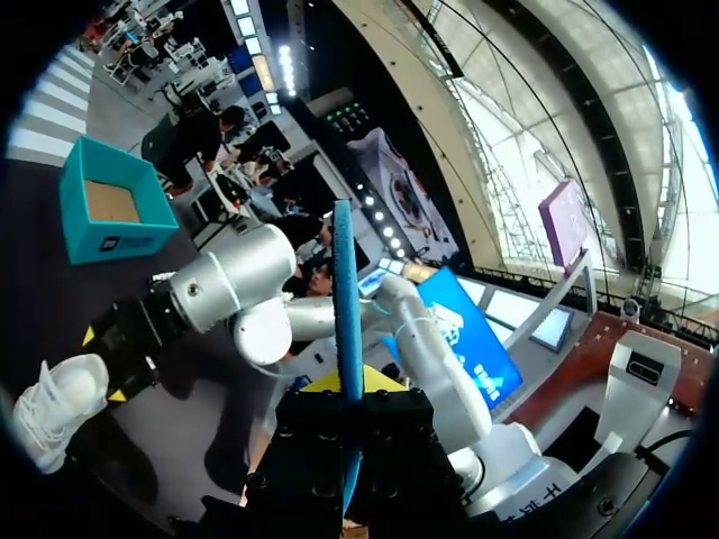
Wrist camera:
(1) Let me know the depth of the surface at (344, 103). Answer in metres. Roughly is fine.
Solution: The surface at (344, 103) sits about 5.00 m away.
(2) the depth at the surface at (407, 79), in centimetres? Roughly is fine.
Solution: That's 394 cm.
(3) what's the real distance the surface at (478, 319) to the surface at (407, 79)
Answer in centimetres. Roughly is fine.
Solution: About 537 cm, straight-line.
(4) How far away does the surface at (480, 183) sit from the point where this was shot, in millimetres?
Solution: It's roughly 5065 mm from the lens.
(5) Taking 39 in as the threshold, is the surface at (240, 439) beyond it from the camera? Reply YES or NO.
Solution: NO
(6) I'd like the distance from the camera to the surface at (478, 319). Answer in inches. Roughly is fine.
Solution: Depth: 56 in.
